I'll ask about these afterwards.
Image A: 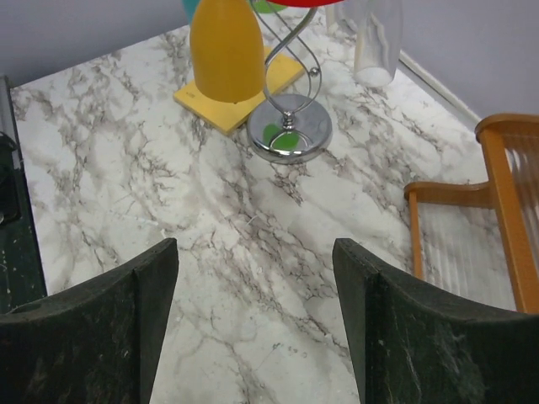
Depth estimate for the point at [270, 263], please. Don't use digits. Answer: Forty-six centimetres.
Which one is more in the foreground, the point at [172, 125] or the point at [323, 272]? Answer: The point at [323, 272].
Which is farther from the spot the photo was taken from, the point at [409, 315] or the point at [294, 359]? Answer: The point at [294, 359].
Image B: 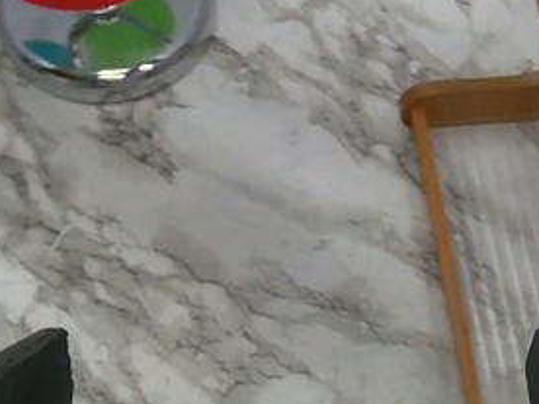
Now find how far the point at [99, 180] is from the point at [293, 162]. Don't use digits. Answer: Twelve centimetres.
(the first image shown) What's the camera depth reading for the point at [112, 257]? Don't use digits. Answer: Forty-eight centimetres.
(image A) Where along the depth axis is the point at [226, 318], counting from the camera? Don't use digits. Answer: Forty-three centimetres.
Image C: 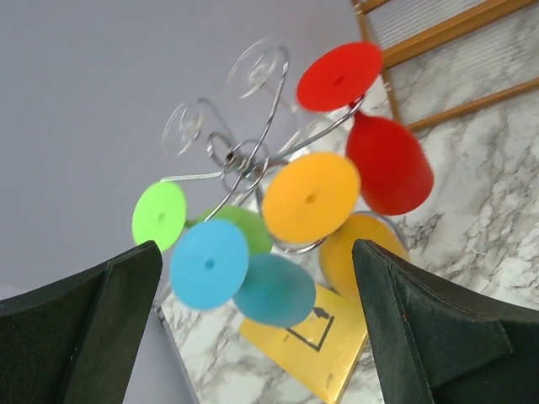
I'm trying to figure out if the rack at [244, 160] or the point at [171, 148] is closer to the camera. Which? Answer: The rack at [244, 160].
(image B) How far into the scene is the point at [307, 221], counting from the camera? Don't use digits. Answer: Forty-nine centimetres.
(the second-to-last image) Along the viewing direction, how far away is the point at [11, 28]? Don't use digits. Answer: Fifty-three centimetres.
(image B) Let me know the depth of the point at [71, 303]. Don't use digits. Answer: Forty-six centimetres.
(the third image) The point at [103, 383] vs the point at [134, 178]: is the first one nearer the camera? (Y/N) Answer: Y.
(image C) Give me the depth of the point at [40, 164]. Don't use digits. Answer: Fifty-one centimetres.
